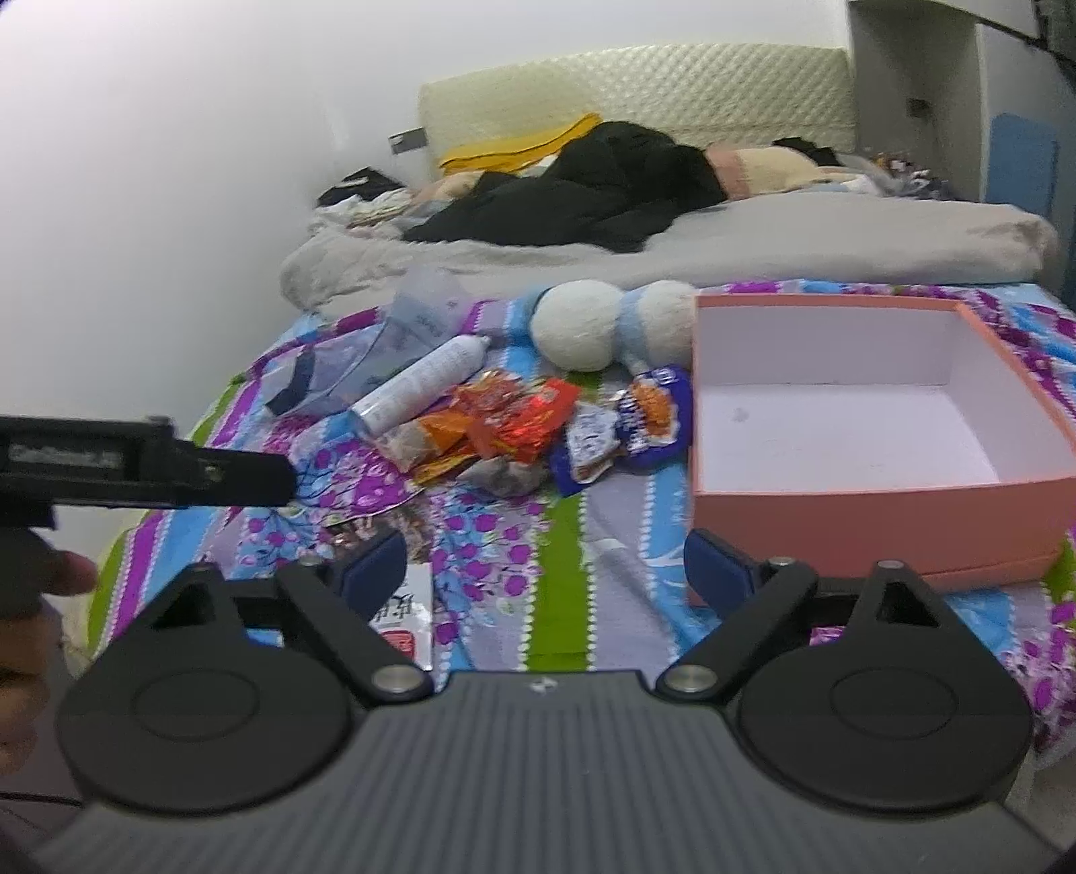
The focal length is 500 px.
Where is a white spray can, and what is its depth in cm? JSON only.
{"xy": [420, 384], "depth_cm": 61.6}
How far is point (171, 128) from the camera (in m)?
0.976
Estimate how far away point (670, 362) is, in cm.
56.6
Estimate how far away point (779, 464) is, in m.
0.447
